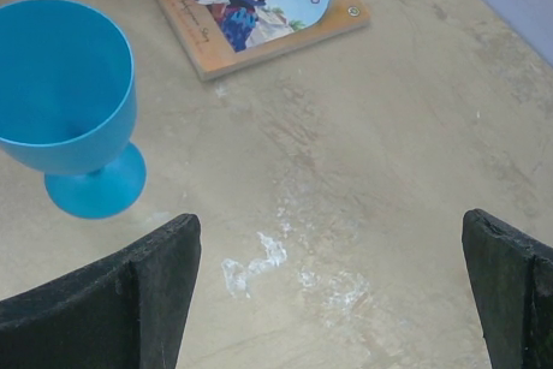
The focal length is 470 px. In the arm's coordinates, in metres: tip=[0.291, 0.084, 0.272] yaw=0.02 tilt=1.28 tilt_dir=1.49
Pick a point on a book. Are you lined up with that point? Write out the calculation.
Book: pixel (248, 5)
Where the gripper would land if lowered vertically: (228, 301)
Error right in the picture ≈ -0.003 m
Error up in the picture ≈ 0.285 m
Picture right, in the arm's axes = (cos(yaw), sin(yaw)) = (cos(0.02), sin(0.02)) = (1.000, 0.020)
Picture up, in the arm's axes = (-sin(yaw), cos(yaw)) = (-0.020, 1.000)
Move = error right * picture right + error up * picture up = -0.003 * (1.000, 0.020) + 0.285 * (-0.020, 1.000) = (-0.009, 0.285) m
Target = tip + move = (0.291, 0.084) + (-0.009, 0.285) = (0.282, 0.369) m
Distance to move = sqrt((-0.009)^2 + 0.285^2) = 0.285 m
Lined up (within 0.02 m)? 0.285 >= 0.02, so no
